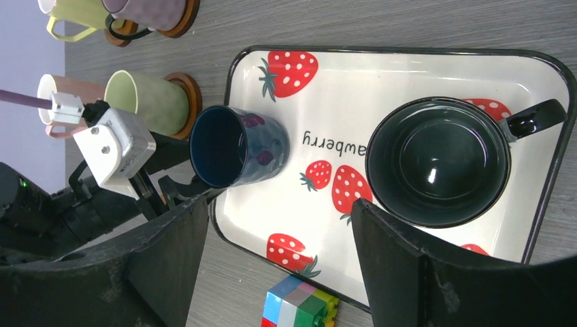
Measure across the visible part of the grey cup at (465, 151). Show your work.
Actual size ≈ 7.8 cm
Edges: (464, 223), (466, 102)
Apparent size = sqrt((466 - 464)^2 + (223 - 102)^2) = 121 px
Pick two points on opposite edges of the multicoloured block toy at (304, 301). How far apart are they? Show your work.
Actual size ≈ 8.4 cm
Edges: (265, 301), (339, 301)
Apparent size = 339 - 265 = 74 px
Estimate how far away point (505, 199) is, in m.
0.25
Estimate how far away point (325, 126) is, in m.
0.34
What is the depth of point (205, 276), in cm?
46.5
